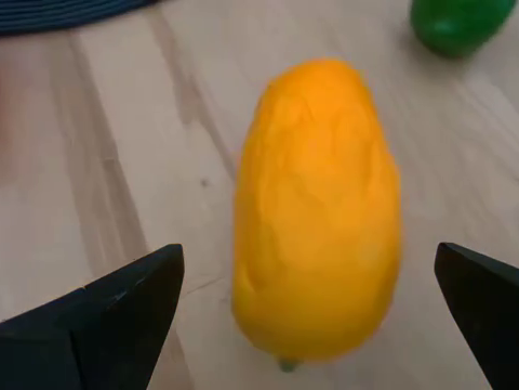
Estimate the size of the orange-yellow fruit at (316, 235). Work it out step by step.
Actual size ≈ 10.0 cm
Opposite edges: (314, 359), (320, 59)
Apparent size = √((320 - 314)² + (359 - 59)²) = 300 px
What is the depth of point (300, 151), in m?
0.11
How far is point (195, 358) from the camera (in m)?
0.13
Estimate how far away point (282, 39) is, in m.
0.19
